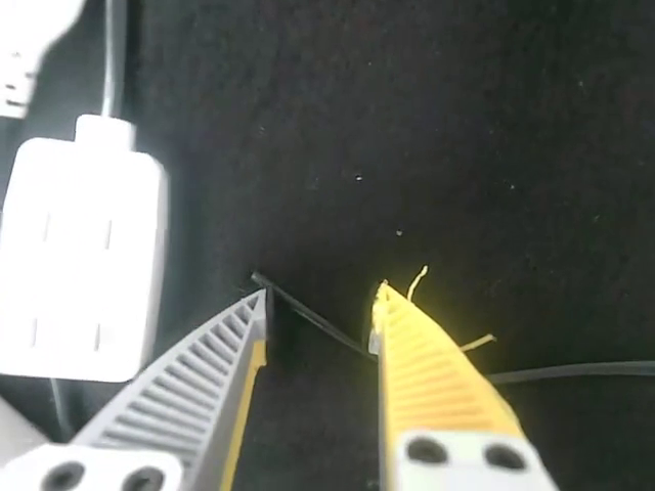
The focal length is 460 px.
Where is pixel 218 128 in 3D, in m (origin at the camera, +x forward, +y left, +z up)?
(0.116, 0.024, 0.028)

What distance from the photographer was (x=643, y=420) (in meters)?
0.132

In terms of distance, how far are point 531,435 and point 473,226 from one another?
0.061 metres

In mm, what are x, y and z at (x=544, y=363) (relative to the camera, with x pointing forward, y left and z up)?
(128, -63, -34)

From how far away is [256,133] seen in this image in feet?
0.382

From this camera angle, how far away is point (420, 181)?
120 mm

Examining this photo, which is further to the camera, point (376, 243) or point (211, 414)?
point (376, 243)

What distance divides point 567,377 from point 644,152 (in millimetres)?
64

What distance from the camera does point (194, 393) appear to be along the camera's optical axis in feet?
0.292

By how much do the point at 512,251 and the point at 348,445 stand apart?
6.9 cm

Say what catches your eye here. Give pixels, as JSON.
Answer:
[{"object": "thin black wire", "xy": [312, 318]}]

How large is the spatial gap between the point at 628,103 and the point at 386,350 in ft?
0.299

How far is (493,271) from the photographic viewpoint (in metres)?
0.124

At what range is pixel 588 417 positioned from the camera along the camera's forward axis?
0.429ft

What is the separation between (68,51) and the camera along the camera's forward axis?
0.110m

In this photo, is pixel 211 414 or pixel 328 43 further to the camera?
pixel 328 43

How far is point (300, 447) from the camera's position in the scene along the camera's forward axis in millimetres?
127
